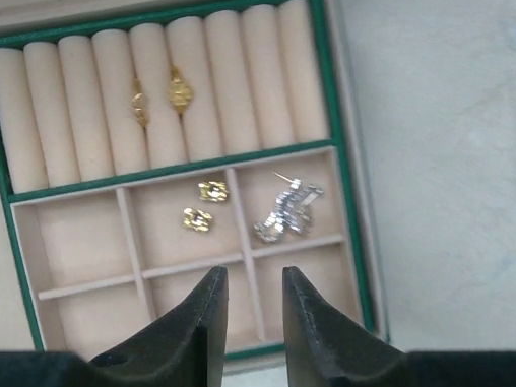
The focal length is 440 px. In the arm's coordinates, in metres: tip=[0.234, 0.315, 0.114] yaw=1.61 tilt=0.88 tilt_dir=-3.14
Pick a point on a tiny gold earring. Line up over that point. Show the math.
Tiny gold earring: at (138, 102)
Spot straight below the gripper: (251, 263)
Offset right in the picture ≈ -0.047 m
Offset up in the picture ≈ 0.069 m
Picture right, in the arm's axes = (cos(yaw), sin(yaw)) = (cos(1.61), sin(1.61)) = (-0.039, 0.999)
Picture up, in the arm's axes = (-sin(yaw), cos(yaw)) = (-0.999, -0.039)
Move = offset right × picture right + offset up × picture up = -0.047 × (-0.039, 0.999) + 0.069 × (-0.999, -0.039) = (-0.067, -0.050) m
New position = tip + move = (0.234, 0.315) + (-0.067, -0.050) = (0.167, 0.265) m
Length of the move = √((-0.067)² + (-0.050)²) = 0.084 m
Already lined up (within 0.02 m)? 0.084 ≥ 0.02, so no
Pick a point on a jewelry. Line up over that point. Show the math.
Jewelry: at (180, 90)
Spot straight below the gripper: (251, 263)
Offset right in the picture ≈ -0.030 m
Offset up in the picture ≈ 0.074 m
Picture right, in the arm's axes = (cos(yaw), sin(yaw)) = (cos(1.61), sin(1.61)) = (-0.039, 0.999)
Picture up, in the arm's axes = (-sin(yaw), cos(yaw)) = (-0.999, -0.039)
Move = offset right × picture right + offset up × picture up = -0.030 × (-0.039, 0.999) + 0.074 × (-0.999, -0.039) = (-0.073, -0.033) m
New position = tip + move = (0.234, 0.315) + (-0.073, -0.033) = (0.161, 0.282) m
Length of the move = √((-0.073)² + (-0.033)²) = 0.080 m
Already lined up (within 0.02 m)? 0.080 ≥ 0.02, so no
